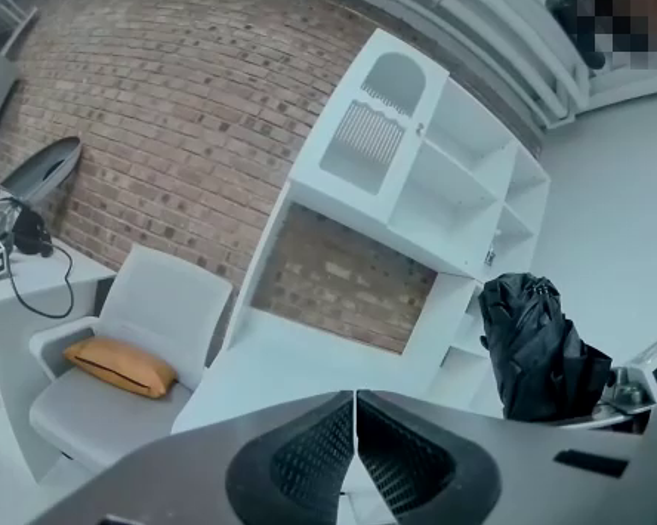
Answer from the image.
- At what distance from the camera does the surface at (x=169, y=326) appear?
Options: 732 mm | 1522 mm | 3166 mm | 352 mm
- 732 mm
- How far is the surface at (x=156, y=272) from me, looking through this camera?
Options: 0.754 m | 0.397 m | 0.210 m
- 0.754 m
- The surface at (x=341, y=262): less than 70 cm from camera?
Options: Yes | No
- No
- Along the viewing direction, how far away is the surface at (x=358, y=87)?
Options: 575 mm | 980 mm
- 575 mm
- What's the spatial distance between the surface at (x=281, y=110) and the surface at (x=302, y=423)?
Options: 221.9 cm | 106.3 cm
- 106.3 cm
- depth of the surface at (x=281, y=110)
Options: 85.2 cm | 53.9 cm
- 85.2 cm
